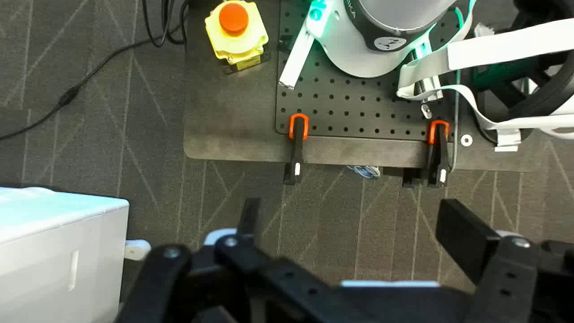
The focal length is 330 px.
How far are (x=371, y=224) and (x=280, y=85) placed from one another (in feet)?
2.984

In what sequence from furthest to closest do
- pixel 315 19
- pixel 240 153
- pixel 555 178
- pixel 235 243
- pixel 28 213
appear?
pixel 555 178 → pixel 28 213 → pixel 240 153 → pixel 315 19 → pixel 235 243

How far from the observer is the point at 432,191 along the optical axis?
130.0 cm

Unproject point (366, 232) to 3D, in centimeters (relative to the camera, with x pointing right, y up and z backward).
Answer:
(30.6, -27.1, -128.9)

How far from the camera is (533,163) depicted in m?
0.569

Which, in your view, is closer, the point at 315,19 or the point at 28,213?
the point at 315,19

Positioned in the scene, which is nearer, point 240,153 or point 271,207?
point 240,153

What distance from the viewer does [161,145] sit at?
1246 millimetres

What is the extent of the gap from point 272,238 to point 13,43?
1200 millimetres

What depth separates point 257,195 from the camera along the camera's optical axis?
1.269m

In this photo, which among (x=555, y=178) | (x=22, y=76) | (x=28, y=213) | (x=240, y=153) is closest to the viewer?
(x=240, y=153)

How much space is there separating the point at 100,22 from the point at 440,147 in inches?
50.23

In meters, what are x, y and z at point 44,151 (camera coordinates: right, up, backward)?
(-0.904, 0.045, -1.220)

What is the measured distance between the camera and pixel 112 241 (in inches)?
43.30

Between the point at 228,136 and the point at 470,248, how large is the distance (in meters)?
0.442

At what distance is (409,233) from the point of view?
129.7 centimetres

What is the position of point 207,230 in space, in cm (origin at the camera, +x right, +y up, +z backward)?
(-30.8, -25.6, -125.8)

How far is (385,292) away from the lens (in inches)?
3.67

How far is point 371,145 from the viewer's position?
549 millimetres

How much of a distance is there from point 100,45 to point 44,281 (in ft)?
2.827

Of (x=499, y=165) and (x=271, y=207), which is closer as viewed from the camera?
(x=499, y=165)

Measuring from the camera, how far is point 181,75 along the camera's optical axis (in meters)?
1.243

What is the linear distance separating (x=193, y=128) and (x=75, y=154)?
947 millimetres
